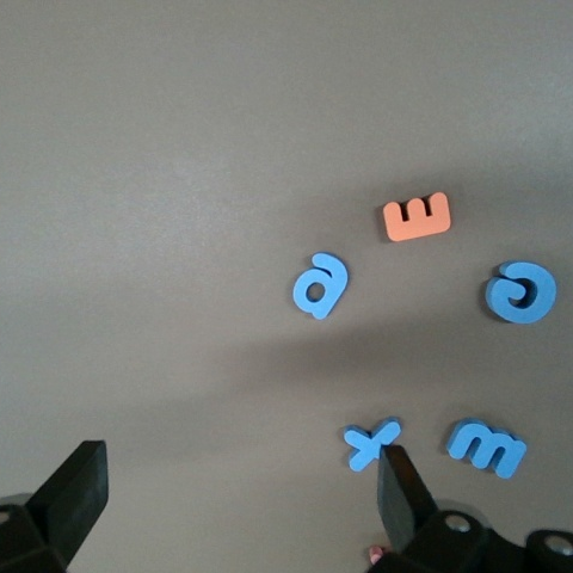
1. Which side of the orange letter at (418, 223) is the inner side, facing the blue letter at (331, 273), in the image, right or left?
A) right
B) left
B
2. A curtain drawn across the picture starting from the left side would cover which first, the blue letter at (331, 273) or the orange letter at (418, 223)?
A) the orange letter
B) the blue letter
B
